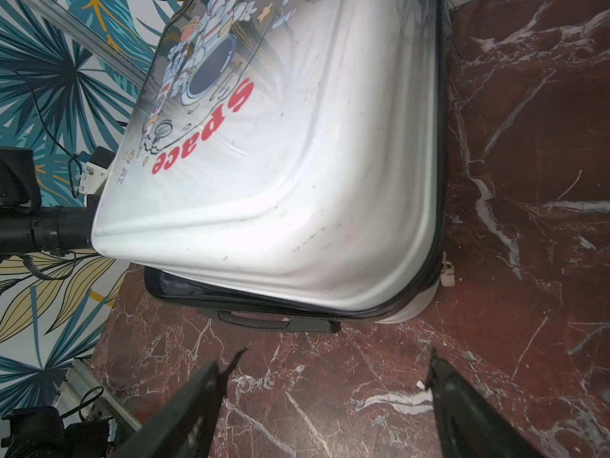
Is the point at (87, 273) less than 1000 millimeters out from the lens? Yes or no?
yes
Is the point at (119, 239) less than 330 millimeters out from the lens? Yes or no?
yes
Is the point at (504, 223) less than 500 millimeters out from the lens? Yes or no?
yes
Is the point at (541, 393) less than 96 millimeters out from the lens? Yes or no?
no
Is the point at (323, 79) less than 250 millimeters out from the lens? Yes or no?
yes
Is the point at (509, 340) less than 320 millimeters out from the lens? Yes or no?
yes
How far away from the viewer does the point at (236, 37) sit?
218 millimeters
